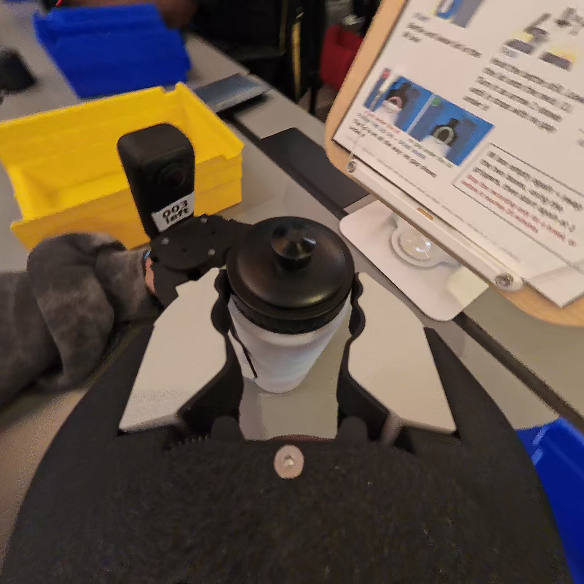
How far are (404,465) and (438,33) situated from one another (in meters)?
0.339

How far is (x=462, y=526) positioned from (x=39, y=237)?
1.318 feet

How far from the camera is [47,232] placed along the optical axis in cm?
27.5

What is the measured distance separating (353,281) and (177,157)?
14.0 centimetres

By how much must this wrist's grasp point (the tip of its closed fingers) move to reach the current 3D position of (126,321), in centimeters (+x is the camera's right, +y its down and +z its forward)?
(-20.8, 4.8, 16.6)

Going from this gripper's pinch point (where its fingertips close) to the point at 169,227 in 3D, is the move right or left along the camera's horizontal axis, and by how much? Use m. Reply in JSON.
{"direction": "left", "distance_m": 0.108}

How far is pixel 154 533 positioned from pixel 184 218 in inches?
8.84

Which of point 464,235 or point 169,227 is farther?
point 464,235

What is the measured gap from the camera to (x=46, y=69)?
650 millimetres

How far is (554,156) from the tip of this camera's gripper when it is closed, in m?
0.236

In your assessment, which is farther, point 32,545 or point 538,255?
point 538,255

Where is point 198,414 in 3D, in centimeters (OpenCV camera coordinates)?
(-2.4, 3.2, 6.4)

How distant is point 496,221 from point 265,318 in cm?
23.9

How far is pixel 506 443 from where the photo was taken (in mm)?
56

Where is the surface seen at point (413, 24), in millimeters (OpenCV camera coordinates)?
(116, -254, 233)

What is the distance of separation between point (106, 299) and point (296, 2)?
1262mm

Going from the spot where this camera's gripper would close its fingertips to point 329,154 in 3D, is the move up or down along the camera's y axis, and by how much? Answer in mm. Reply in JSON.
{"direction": "up", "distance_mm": 166}

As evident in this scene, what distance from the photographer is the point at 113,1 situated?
714mm

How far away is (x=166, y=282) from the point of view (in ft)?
0.633

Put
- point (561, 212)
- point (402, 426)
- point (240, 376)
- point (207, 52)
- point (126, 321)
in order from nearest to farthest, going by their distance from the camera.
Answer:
1. point (402, 426)
2. point (240, 376)
3. point (561, 212)
4. point (126, 321)
5. point (207, 52)

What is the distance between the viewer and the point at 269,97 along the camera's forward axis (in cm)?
61.8

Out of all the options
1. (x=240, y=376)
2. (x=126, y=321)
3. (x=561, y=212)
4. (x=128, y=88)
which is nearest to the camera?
(x=240, y=376)

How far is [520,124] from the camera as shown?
203mm

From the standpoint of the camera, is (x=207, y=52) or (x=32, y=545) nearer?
(x=32, y=545)

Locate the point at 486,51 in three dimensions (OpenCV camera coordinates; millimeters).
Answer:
(164, -202, 206)

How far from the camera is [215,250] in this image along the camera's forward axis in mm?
211

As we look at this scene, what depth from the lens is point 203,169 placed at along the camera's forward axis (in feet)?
1.095
